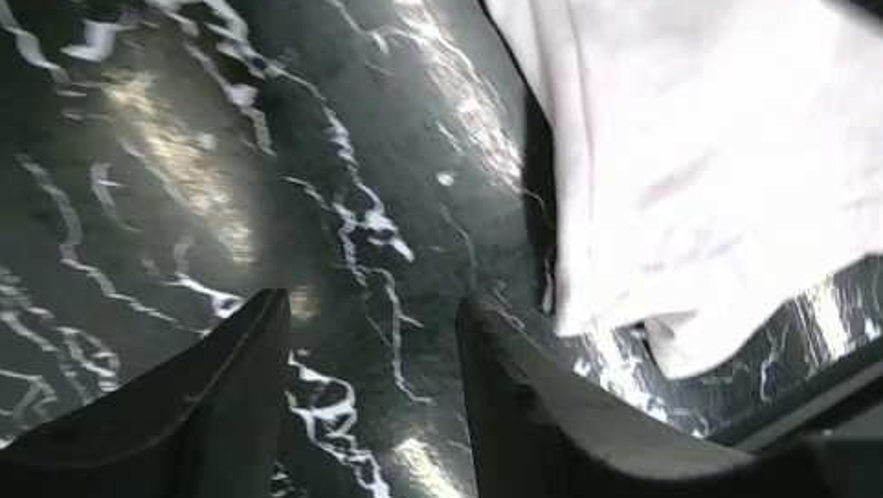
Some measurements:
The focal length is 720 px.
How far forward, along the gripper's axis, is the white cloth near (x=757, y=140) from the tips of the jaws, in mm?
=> about 124 millimetres
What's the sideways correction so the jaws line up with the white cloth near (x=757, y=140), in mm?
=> right: 148 millimetres
